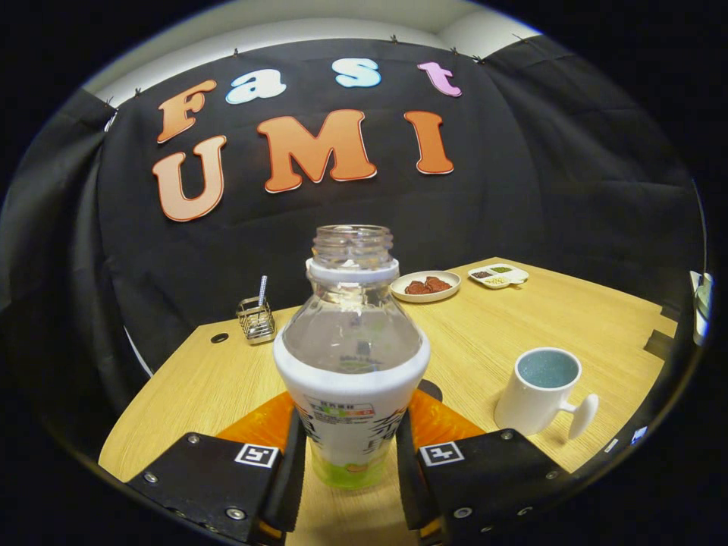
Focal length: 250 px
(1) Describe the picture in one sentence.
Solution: A gripper holds an uncapped clear bottle over a wooden table with a mug, a wire basket and dishes of food, in front of a black curtain with colourful letters reading "Fast UMI".
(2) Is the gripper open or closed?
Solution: Closed around a bottle
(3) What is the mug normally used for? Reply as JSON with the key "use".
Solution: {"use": "drinking beverages such as coffee or tea"}
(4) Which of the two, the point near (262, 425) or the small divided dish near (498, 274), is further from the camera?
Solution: the small divided dish
